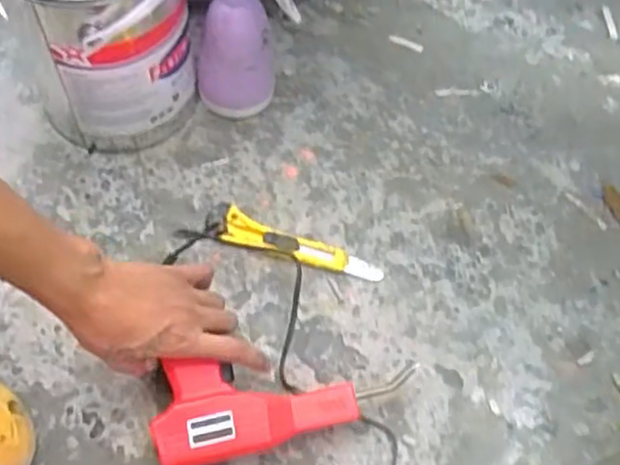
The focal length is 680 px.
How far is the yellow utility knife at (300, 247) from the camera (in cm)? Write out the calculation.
Edges: (222, 215), (381, 281)
Actual span across the view ≈ 17.0 cm
Apparent span = √((381 − 222)² + (281 − 215)²) = 172 px
Distance = focal length × actual span ÷ apparent span = 680 × 17.0 ÷ 172 = 67.2 cm
